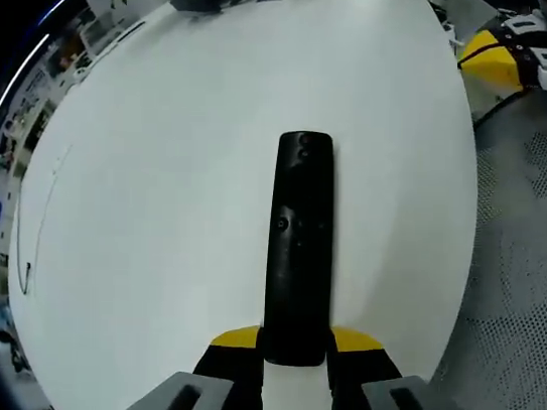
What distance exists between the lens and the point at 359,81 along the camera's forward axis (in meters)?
0.17

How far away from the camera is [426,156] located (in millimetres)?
138

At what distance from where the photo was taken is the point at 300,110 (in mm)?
168

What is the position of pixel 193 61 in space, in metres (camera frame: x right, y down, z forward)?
(-0.113, -0.192, 0.226)

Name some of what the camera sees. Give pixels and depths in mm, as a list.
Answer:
- long black remote control [300,247]: 114 mm

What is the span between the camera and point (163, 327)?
0.13m

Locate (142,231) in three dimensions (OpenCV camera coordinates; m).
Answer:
(-0.114, 0.020, 0.159)

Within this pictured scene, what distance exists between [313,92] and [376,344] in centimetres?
19.5

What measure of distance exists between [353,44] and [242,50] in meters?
0.14

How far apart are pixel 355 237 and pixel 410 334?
82 millimetres

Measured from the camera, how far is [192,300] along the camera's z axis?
135mm

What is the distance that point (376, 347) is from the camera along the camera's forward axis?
0.07 metres

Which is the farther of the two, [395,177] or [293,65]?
[293,65]

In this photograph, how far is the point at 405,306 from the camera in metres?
0.11

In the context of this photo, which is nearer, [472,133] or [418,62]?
[472,133]

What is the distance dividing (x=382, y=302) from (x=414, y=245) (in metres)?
0.05

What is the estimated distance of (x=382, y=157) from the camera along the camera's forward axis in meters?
0.14
